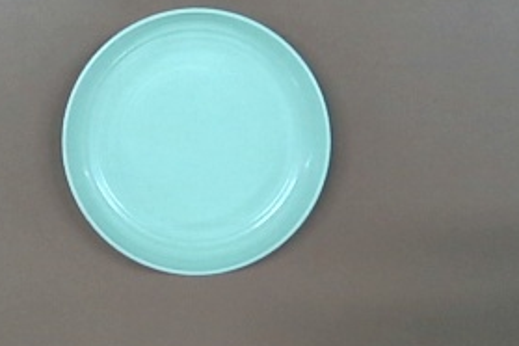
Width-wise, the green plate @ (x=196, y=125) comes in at 19.9 centimetres.
